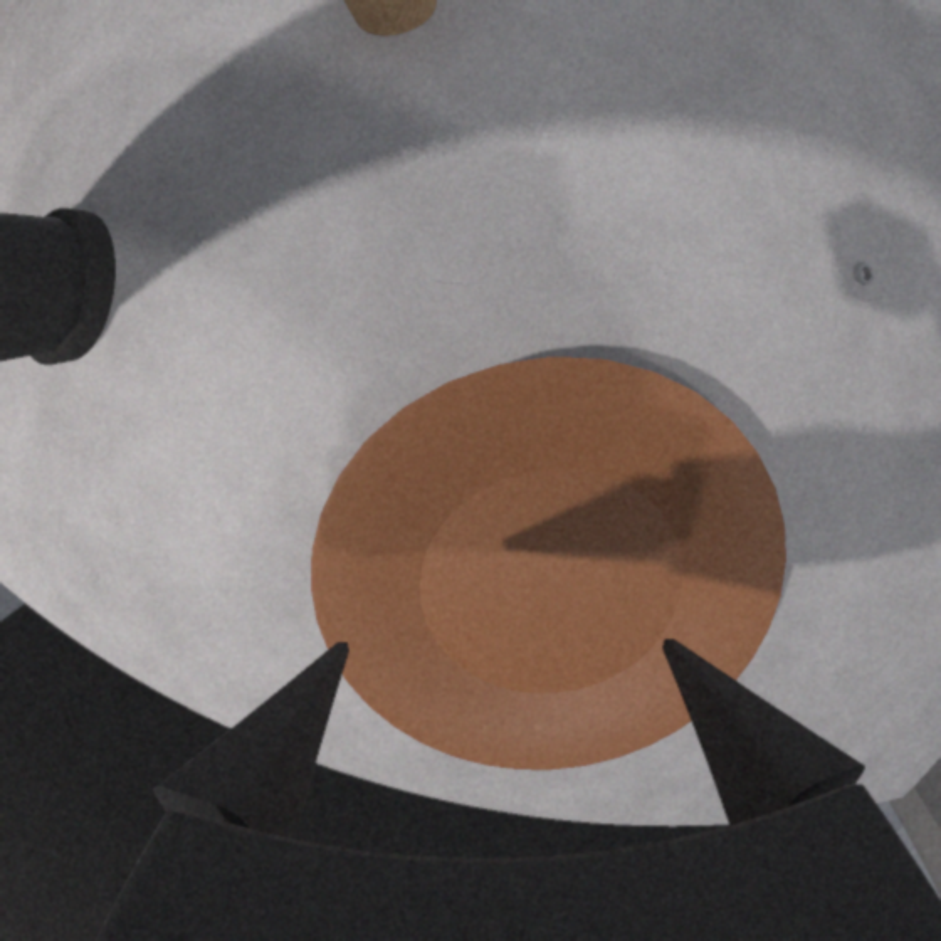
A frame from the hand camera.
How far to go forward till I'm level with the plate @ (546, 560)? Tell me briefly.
Approx. 64mm.
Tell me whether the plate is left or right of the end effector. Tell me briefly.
Right, judging by the image.
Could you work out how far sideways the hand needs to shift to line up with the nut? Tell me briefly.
175mm to the right to line up with the nut.
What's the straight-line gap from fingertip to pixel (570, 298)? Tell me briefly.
I estimate 132mm.
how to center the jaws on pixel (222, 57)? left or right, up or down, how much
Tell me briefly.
Shift it 138mm to the left and 255mm up.
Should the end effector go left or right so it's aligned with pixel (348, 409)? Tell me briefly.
Left!
